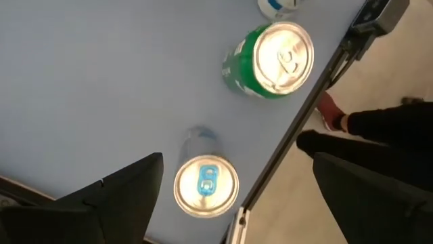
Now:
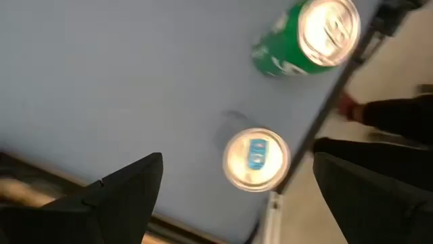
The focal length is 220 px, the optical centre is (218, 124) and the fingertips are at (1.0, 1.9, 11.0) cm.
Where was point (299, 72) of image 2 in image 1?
[257, 96]
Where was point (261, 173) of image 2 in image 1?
[211, 199]
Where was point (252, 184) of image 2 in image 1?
[202, 210]
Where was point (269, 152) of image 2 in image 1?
[220, 179]
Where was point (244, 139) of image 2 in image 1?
[196, 165]
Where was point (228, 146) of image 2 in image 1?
[179, 171]
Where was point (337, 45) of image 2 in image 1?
[290, 75]
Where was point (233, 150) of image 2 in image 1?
[185, 175]
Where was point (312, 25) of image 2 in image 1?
[267, 54]
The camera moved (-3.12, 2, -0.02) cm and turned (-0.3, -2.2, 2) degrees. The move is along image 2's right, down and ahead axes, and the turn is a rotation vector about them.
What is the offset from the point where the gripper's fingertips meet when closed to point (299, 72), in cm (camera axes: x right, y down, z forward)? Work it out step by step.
Match in image 1: (257, 96)
Lens distortion: small
Without the rotation = (257, 96) rotated by (0.3, 2.2, -2) degrees = (265, 93)
Disparity in x = 265 - 299 = -34 px
Pixels from centre = 265 - 218 = 47 px
Depth = (focal length * move right - pixels from centre * move ahead) / disparity = (220 * (-3.12) - 47 * (-0.02)) / (-34) = (-686.4 - (-0.94)) / (-34) = -685.46 / (-34) = 20.2 cm
Right of the camera = (x - centre x) * depth / focal length = (299 - 218) * 20.2 / 220 = 7.4 cm
Down from the camera = (y - centre y) * depth / focal length = (72 - 124) * 20.2 / 220 = -4.8 cm
Offset = (right, down, depth) - fingertips = (7.4, -4.8, 20.2) - (1.0, 1.9, 11.0) = (6.4, -6.7, 9.2) cm
Between the fingers? no
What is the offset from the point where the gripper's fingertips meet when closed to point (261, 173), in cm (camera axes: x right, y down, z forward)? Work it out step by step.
Match in image 1: (211, 199)
Lens distortion: small
Without the rotation = (211, 199) rotated by (0.3, 2.2, -2) degrees = (222, 198)
Disparity in x = 222 - 261 = -39 px
Pixels from centre = 222 - 218 = 4 px
Depth = (focal length * move right - pixels from centre * move ahead) / disparity = (220 * (-3.12) - 4 * (-0.02)) / (-39) = (-686.4 - (-0.08)) / (-39) = -686.32 / (-39) = 17.6 cm
Right of the camera = (x - centre x) * depth / focal length = (261 - 218) * 17.6 / 220 = 3.4 cm
Down from the camera = (y - centre y) * depth / focal length = (173 - 124) * 17.6 / 220 = 3.9 cm
Offset = (right, down, depth) - fingertips = (3.4, 3.9, 17.6) - (1.0, 1.9, 11.0) = (2.4, 2.0, 6.6) cm
Between the fingers? no
